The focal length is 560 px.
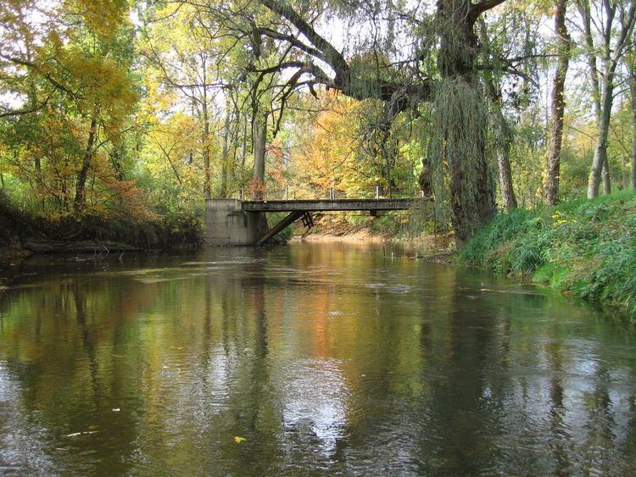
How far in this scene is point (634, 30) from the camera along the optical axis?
23.1m

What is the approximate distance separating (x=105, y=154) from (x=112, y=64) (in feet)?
30.1

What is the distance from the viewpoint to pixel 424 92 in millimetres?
16156

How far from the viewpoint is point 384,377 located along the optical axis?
5242 millimetres

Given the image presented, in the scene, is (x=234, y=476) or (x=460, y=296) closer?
(x=234, y=476)

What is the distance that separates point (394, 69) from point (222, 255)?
12784 millimetres

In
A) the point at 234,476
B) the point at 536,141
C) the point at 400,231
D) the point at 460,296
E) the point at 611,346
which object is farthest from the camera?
the point at 400,231

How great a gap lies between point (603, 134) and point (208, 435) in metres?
19.0

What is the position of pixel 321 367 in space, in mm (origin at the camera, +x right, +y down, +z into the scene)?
(38, 1300, 5637)

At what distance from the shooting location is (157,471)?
328 centimetres

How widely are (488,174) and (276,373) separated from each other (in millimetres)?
12961

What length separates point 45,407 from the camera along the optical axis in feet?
14.4

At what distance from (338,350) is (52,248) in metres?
20.3

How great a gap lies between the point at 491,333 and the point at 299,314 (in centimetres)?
298

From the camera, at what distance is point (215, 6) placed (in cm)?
1561

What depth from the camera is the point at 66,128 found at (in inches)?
820

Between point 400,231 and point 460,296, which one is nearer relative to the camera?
point 460,296

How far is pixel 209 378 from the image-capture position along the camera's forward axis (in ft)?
17.1

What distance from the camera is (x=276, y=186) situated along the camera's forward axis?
4562 cm

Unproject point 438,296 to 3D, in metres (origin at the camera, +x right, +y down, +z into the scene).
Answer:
(2.36, 1.13, 10.94)

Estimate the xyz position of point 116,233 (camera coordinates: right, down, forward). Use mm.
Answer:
(-9211, -233, 25562)

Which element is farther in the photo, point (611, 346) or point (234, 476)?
point (611, 346)

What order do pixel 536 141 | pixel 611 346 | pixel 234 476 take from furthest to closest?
1. pixel 536 141
2. pixel 611 346
3. pixel 234 476
